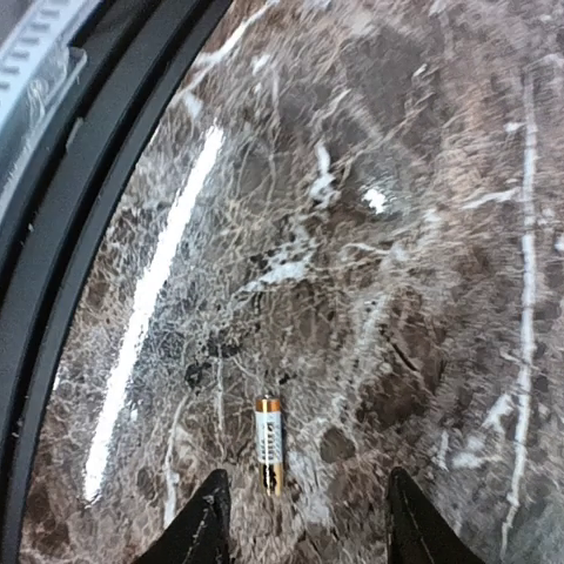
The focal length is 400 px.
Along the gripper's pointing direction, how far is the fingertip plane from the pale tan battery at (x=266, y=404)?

To be level with the pale tan battery at (x=266, y=404), the gripper must still advance 5.8 centimeters.

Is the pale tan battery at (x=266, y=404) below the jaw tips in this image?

No.

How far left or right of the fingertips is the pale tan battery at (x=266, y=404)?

To line the gripper up with the pale tan battery at (x=266, y=404), it needs to move 1.7 centimeters left.

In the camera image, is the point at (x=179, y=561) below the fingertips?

Yes.

